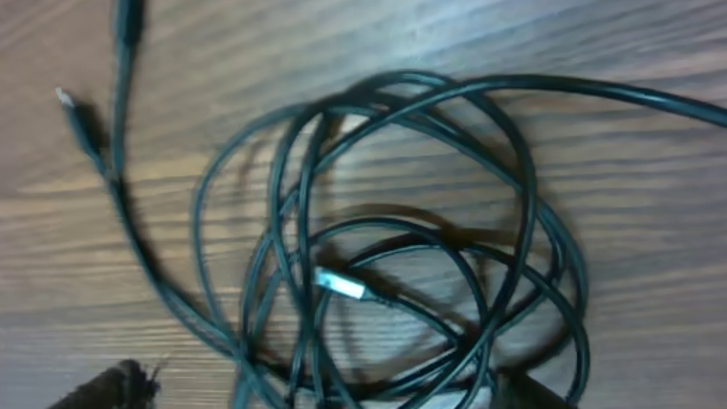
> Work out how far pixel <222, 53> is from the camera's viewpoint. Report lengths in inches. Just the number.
7.6
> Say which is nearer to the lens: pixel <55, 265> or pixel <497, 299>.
pixel <497, 299>
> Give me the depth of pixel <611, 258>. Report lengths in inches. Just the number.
7.3
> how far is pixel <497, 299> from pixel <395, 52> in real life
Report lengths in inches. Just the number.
4.1
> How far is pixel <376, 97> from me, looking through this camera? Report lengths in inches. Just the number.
7.3
